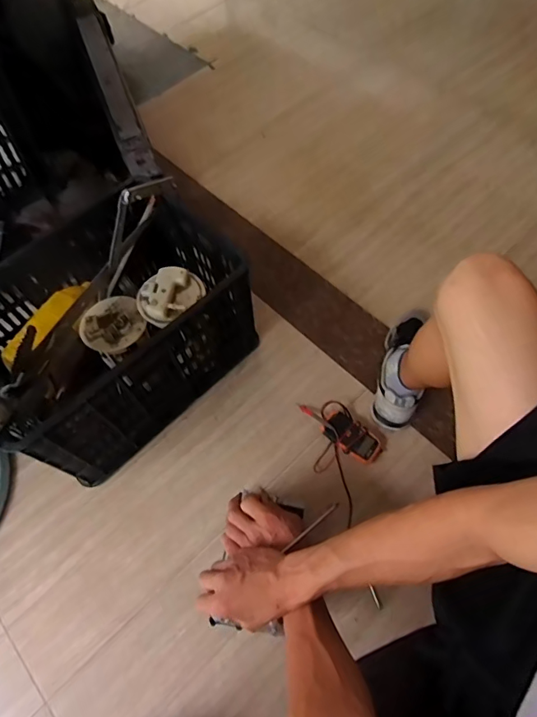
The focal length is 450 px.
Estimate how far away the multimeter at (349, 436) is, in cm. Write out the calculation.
Edge pixels: (328, 417), (376, 459)
Actual size ≈ 12.9 cm
Size in pixels = √((376 - 328)² + (459 - 417)²) = 64 px
Distance = focal length × actual size / size in pixels = 450 × 12.9 / 64 = 90.7 cm
